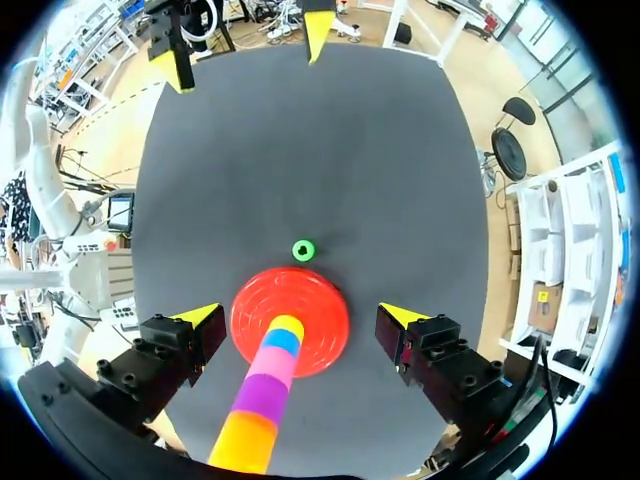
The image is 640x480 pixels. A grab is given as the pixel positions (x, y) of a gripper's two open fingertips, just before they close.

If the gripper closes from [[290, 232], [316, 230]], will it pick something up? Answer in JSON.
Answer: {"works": false, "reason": "slips"}

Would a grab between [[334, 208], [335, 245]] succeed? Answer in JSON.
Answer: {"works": false, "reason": "misses"}

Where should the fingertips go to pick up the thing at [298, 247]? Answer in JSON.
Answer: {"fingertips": [[300, 233], [307, 267]]}

